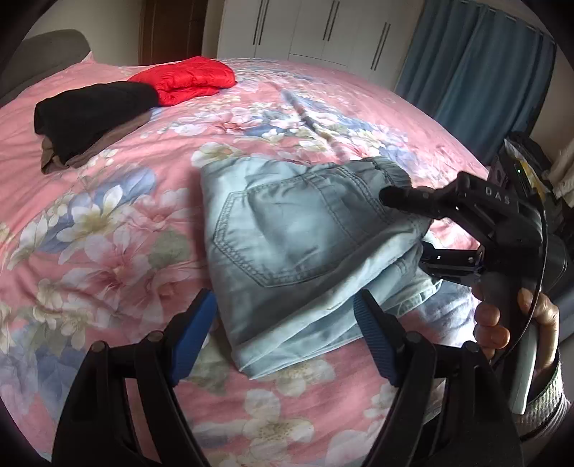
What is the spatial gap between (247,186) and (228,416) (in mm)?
191

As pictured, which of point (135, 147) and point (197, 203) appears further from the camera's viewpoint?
point (135, 147)

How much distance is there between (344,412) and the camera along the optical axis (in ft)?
0.37

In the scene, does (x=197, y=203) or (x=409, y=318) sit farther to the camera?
(x=197, y=203)

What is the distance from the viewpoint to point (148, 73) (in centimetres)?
34.4

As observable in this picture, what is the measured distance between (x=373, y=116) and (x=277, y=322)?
61.7cm

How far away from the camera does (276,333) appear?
0.407 ft

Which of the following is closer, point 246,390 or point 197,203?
point 246,390

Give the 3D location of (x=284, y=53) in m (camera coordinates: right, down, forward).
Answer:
(-0.031, -1.954, 1.786)

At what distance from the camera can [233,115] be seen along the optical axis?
1.263 feet

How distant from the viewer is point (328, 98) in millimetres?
559

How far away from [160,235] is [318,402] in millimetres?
196

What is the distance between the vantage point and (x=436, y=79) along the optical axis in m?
1.61

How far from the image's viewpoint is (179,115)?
34.8 cm

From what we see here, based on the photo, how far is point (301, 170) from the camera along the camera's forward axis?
0.22 meters

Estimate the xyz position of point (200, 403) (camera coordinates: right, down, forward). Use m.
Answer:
(-0.058, 0.112, 0.105)

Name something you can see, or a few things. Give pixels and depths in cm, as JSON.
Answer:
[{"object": "floral bedspread", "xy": [108, 259], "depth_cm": 15.8}]

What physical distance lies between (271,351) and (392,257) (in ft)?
0.34
